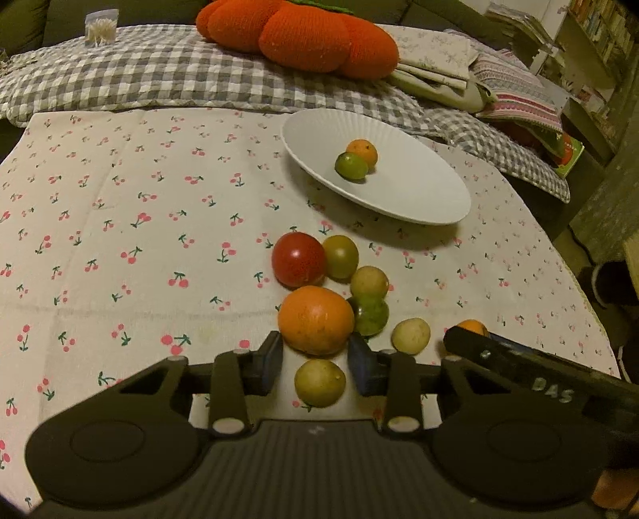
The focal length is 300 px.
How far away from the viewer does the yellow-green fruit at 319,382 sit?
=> 14.2 centimetres.
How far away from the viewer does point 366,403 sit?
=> 16.2 centimetres.
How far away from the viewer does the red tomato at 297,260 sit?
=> 18.4 centimetres.
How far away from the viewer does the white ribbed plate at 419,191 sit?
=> 31.5 centimetres.
